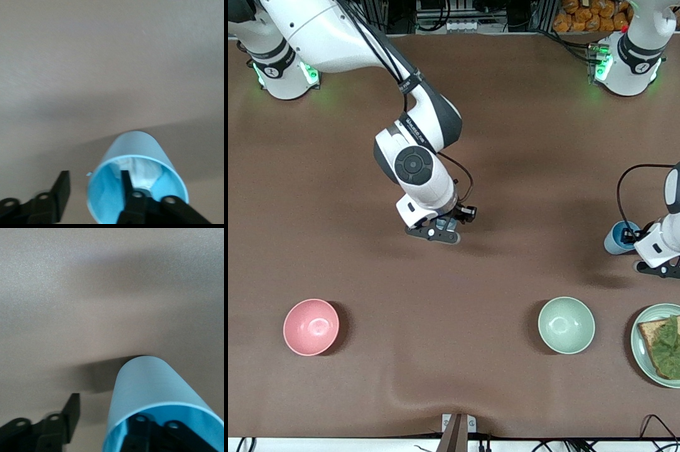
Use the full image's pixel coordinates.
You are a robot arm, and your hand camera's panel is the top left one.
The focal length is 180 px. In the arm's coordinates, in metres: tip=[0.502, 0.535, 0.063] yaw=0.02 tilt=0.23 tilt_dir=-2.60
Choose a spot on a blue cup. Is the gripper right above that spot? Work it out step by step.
Blue cup: pixel (136, 147)
Going straight down, the gripper lands at: (95, 178)
Gap right in the picture ≈ 0.037 m
Gap up in the picture ≈ 0.030 m
Picture right, in the arm's axes = (cos(yaw), sin(yaw)) = (cos(0.02), sin(0.02)) = (1.000, 0.020)
Picture up, in the arm's axes = (-sin(yaw), cos(yaw)) = (-0.020, 1.000)
Move = gap right · picture right + gap up · picture up = 0.037 · (1.000, 0.020) + 0.030 · (-0.020, 1.000) = (0.036, 0.031) m
Target = tip + move = (0.502, 0.535) + (0.036, 0.031) = (0.538, 0.566) m
Distance to move = √(0.036² + 0.031²) = 0.048 m
Lined up (within 0.02 m)? 0.048 ≥ 0.02, so no
